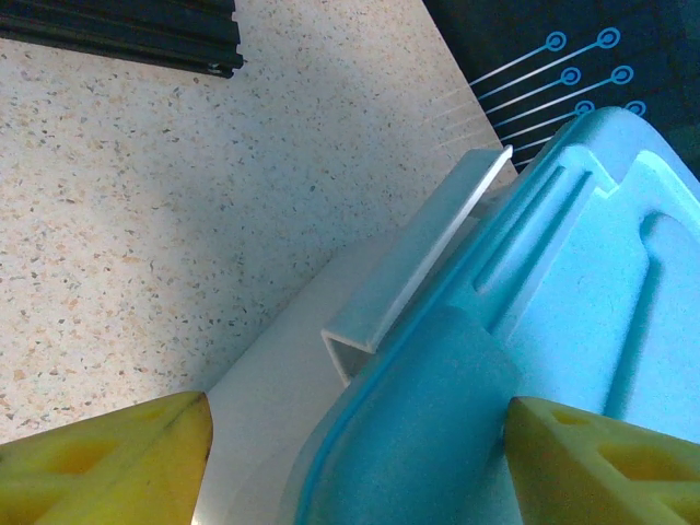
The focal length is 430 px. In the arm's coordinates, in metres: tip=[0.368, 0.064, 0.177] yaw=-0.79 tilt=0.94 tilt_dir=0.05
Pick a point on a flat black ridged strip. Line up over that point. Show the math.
Flat black ridged strip: pixel (121, 33)
Where the gripper would land: (355, 418)
Offset right in the picture ≈ -0.026 m
Offset up in the picture ≈ 0.171 m
Picture right, in the arm's axes = (cos(yaw), sin(yaw)) = (cos(-0.79), sin(-0.79)) = (0.704, -0.710)
Picture up, in the arm's axes = (-sin(yaw), cos(yaw)) = (0.710, 0.704)
Move = offset right × picture right + offset up × picture up = -0.026 × (0.704, -0.710) + 0.171 × (0.710, 0.704) = (0.103, 0.139) m
Goal = tip + move = (0.368, 0.064) + (0.103, 0.139) = (0.471, 0.203) m
Length of the move = √(0.103² + 0.139²) = 0.173 m
Already lined up (within 0.02 m)? 0.173 ≥ 0.02, so no
